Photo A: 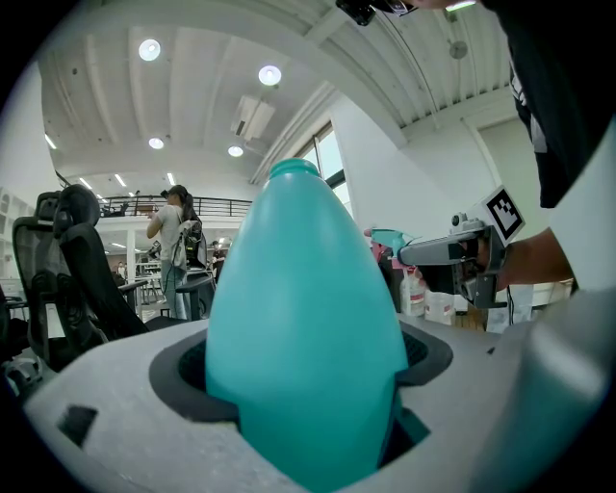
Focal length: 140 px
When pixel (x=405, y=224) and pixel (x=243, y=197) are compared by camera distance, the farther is pixel (x=243, y=197).
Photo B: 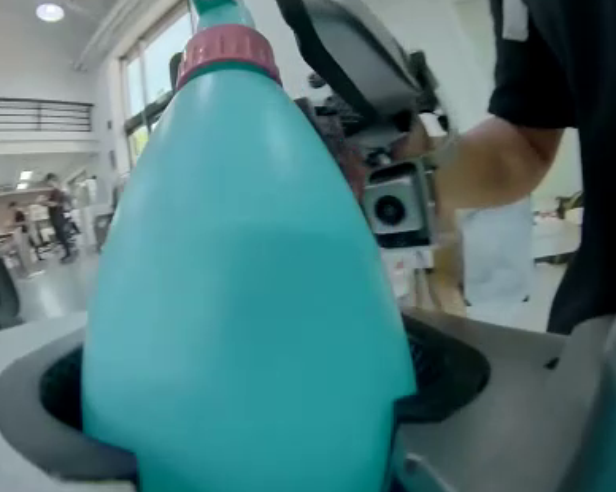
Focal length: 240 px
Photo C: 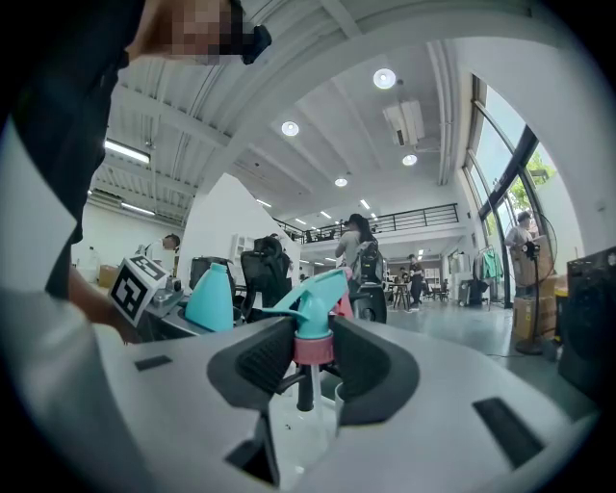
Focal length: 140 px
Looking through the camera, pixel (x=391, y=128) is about 11.3 ft away.
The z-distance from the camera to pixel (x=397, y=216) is 18.1 ft.
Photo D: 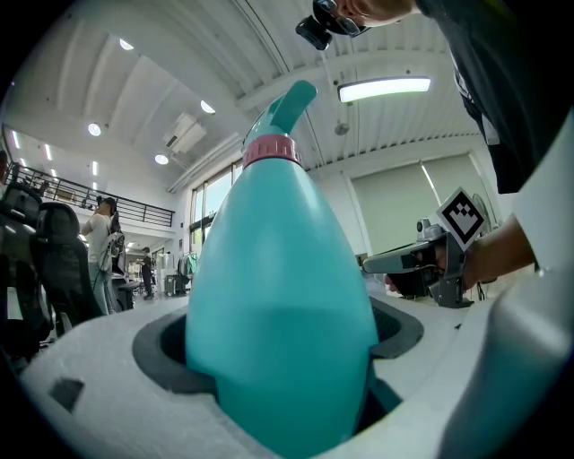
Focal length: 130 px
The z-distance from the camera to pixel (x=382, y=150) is 7.2 ft.
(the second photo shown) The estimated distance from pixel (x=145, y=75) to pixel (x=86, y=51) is 6.2 ft.
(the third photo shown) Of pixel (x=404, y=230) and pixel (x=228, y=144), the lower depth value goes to pixel (x=228, y=144).
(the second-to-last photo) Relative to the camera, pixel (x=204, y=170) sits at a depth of 7.2 ft.
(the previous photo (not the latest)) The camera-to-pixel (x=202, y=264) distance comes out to 7.1 ft.
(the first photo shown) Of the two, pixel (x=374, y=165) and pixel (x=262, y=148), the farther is pixel (x=262, y=148).
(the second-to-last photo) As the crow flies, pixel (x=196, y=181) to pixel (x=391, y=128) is 18.1 ft.
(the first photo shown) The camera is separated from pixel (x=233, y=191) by 18.3 ft.
